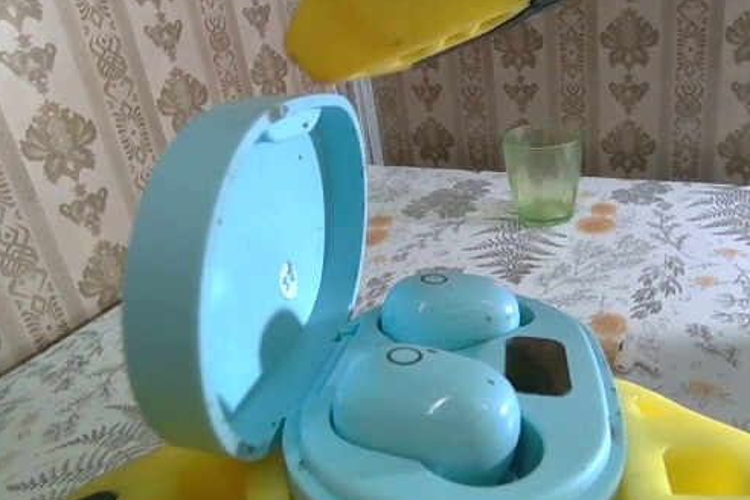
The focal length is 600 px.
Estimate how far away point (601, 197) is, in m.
0.680
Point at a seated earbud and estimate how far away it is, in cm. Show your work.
Position in the image: (430, 407)
Opposite edges: (343, 375), (517, 440)
Size in pixels = sqrt((517 - 343)^2 + (440 - 375)^2) = 186 px
Real size ≈ 2.0 cm
Distance from the camera = focal length * real size / size in pixels = 600 * 2.0 / 186 = 6.5 cm
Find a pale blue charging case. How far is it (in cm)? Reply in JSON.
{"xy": [243, 339], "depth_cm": 7.4}
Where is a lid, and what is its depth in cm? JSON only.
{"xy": [247, 255], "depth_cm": 7.6}
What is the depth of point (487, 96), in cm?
82.0
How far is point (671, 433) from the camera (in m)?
0.068
